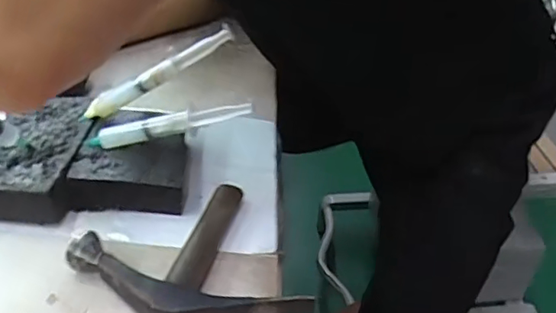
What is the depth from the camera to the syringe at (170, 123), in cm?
44.1
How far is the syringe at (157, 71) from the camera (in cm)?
46.5
